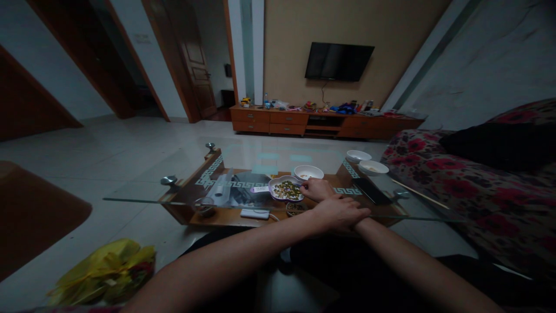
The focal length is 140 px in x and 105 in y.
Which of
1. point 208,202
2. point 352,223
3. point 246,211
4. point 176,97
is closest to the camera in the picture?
point 352,223

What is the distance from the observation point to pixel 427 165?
0.948m

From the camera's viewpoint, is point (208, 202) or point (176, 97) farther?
point (176, 97)

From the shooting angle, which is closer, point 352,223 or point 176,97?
point 352,223

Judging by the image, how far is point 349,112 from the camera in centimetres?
189.6

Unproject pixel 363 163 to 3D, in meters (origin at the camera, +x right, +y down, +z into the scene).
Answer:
(0.450, 0.042, 0.690)

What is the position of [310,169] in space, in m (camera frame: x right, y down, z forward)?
(0.152, 0.073, 0.593)

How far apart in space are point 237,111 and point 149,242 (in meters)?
1.788

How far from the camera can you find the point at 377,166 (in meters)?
0.663

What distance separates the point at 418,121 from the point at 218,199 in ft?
9.173

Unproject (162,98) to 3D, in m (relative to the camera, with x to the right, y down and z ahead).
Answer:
(-1.783, -1.232, 2.132)

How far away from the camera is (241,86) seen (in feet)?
6.228

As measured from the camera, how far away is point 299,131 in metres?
1.984

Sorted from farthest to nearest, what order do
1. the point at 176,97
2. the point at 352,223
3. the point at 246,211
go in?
1. the point at 176,97
2. the point at 246,211
3. the point at 352,223

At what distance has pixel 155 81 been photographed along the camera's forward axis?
77.15 inches

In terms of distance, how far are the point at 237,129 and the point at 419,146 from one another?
1.929 metres

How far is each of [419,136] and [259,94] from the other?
190.0 centimetres

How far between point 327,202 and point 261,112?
1.770 meters

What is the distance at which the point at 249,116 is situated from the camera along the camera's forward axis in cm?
181.1

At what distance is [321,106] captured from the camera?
201.0cm

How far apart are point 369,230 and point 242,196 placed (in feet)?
2.120

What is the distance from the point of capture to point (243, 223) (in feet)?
2.279
